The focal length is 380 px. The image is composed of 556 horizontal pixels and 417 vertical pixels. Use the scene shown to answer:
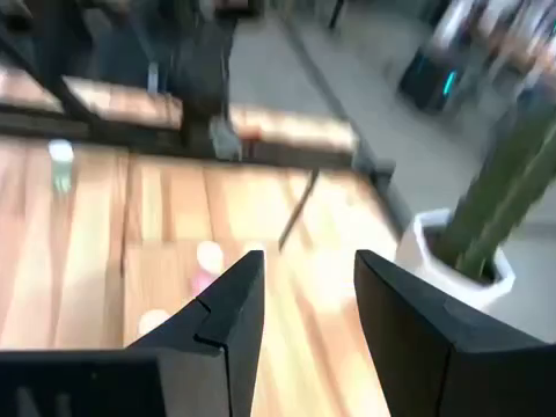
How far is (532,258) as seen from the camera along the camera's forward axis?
2324mm

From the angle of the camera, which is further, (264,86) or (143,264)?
(264,86)

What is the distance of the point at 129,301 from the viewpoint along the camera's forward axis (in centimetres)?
39.1

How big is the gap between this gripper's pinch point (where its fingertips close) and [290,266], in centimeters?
45.1

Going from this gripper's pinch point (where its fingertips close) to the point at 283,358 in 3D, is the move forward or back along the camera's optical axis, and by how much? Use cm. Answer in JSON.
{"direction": "forward", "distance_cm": 29.2}

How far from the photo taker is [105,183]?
553 mm

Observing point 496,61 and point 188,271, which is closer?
point 188,271

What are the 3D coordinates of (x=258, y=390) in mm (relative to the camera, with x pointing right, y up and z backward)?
(-19, -179, -370)

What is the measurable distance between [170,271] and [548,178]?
42.0cm

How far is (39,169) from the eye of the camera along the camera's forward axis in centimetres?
52.9

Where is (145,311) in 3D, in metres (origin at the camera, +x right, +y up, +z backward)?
(-0.136, -0.105, -0.389)

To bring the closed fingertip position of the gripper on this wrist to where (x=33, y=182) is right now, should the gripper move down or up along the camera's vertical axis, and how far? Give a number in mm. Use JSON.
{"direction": "up", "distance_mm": 53}

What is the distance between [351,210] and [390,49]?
4.562 meters

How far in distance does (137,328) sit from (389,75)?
4083 mm

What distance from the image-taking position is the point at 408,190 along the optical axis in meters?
2.456

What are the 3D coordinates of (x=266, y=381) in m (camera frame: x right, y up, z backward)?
(-0.011, -0.174, -0.379)

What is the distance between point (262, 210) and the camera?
62.3 cm

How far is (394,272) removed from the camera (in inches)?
3.55

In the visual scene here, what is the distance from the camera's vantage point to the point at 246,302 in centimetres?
7.3

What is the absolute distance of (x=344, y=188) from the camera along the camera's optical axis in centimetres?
74.7

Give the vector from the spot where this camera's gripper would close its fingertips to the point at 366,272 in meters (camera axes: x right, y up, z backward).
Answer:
(0.012, 0.000, 0.008)

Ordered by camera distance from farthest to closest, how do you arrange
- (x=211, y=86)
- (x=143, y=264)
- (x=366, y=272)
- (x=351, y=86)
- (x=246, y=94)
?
(x=351, y=86)
(x=246, y=94)
(x=211, y=86)
(x=143, y=264)
(x=366, y=272)

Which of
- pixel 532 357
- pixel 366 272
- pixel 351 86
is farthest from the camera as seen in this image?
pixel 351 86

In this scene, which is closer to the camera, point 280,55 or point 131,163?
point 131,163

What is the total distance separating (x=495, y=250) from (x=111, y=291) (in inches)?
17.93

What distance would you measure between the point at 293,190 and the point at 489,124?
11.347 ft

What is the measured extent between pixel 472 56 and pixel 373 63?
979 mm
